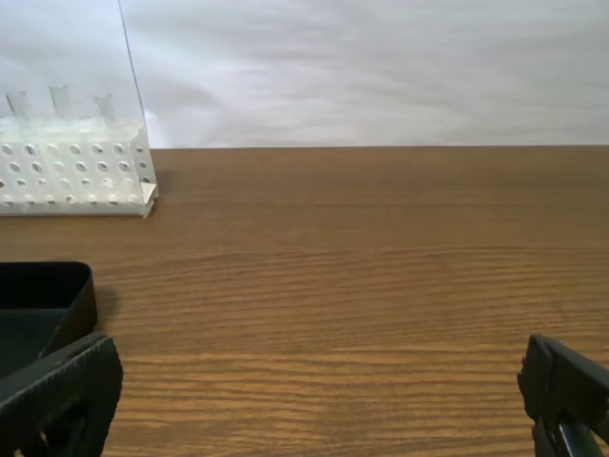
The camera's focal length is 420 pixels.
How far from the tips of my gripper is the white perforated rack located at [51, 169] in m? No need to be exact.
0.43 m
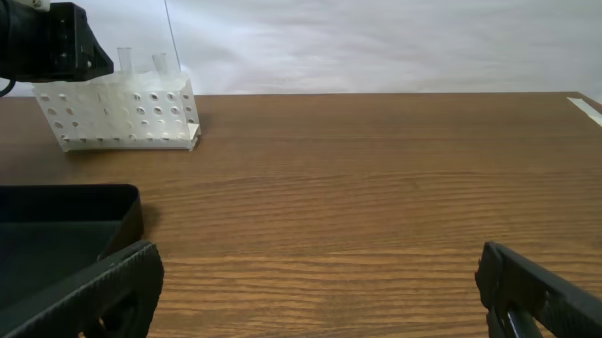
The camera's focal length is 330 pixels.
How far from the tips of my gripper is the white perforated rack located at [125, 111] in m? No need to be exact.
0.42 m
